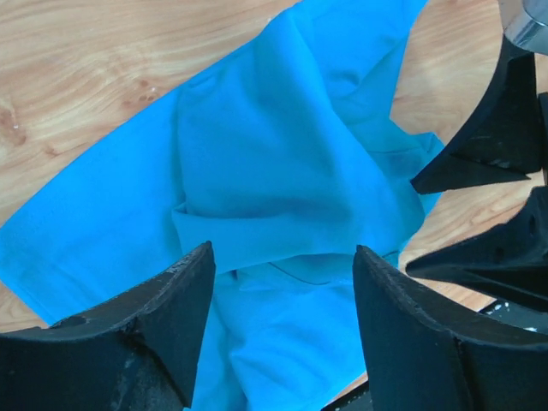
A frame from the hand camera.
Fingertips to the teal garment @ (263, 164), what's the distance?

~8.2 cm

